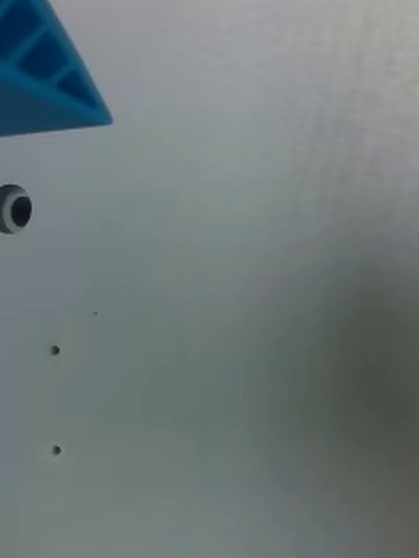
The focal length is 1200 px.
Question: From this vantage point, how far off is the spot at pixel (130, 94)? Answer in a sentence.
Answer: It's roughly 431 mm from the lens.

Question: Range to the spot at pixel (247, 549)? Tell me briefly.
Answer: Approximately 405 mm.

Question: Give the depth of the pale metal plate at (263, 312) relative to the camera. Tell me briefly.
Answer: About 407 mm.

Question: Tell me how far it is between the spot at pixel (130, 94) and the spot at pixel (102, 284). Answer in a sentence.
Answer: I get 68 mm.

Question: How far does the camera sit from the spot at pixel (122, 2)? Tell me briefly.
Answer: Estimated at 434 mm.

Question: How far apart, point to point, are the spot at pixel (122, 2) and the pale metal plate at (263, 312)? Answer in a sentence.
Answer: My estimate is 123 mm.

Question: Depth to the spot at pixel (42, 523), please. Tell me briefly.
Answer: About 437 mm from the camera.

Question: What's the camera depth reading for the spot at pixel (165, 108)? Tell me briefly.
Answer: 425 mm or so.

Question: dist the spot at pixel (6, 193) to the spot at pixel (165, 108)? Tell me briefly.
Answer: Roughly 70 mm in a straight line.

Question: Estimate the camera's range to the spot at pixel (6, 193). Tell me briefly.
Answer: Estimated at 449 mm.

